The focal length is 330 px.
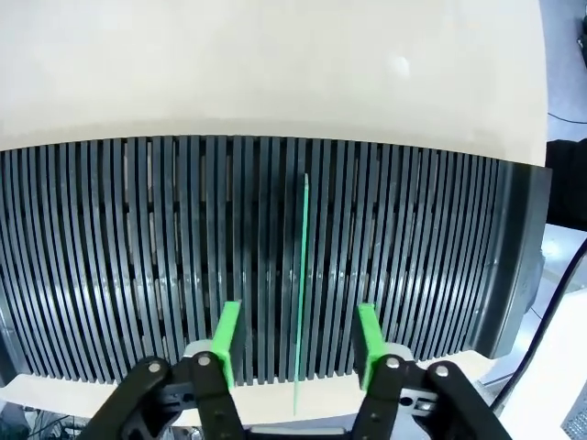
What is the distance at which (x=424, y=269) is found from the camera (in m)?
0.236

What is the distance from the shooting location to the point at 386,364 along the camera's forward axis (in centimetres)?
9.9

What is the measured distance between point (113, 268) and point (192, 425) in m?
0.182

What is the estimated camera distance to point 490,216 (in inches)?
9.22

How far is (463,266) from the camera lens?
0.791ft

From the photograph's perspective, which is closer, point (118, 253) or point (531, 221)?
point (118, 253)

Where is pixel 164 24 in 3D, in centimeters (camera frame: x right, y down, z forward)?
(-8.5, -13.6, 17.6)

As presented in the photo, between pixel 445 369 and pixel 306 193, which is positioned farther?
pixel 306 193

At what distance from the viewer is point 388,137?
0.226 m

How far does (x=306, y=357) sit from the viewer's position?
0.763 ft

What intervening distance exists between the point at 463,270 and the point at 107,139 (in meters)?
0.274

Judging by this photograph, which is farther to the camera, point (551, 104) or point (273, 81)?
point (551, 104)

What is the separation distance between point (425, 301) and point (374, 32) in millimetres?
208

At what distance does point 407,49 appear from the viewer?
21.1 centimetres

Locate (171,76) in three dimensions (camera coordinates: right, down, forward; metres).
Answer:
(-0.078, -0.099, 0.187)

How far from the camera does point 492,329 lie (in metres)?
0.249

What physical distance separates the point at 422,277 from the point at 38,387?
35.9 centimetres
